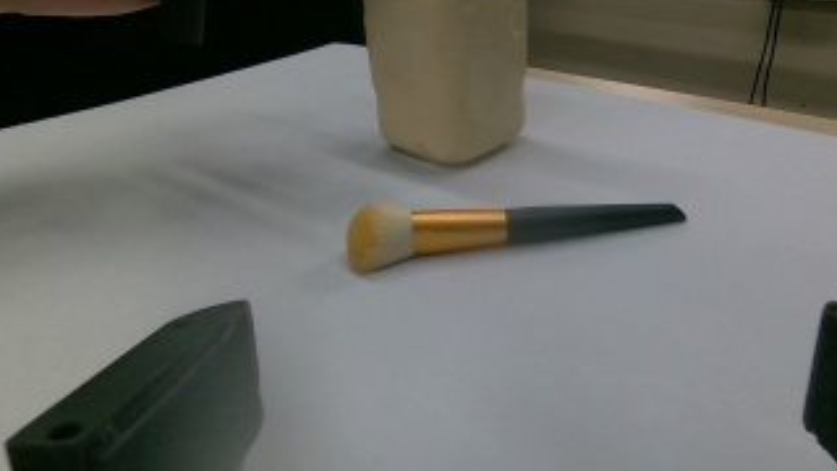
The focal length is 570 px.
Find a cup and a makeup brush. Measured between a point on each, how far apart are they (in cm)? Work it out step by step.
Cup: pixel (445, 14), depth: about 30.5 cm
Makeup brush: pixel (393, 236), depth: about 26.4 cm
Difference across the image: about 12.5 cm
Depth difference = 30.5 - 26.4 = 4.1 cm
Straight-line distance = sqrt(difference across the image^2 + depth difference^2) = sqrt(12.5^2 + 4.1^2) = 13.2 cm
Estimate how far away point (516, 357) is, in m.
0.218
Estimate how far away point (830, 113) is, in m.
1.314
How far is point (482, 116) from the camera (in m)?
0.351
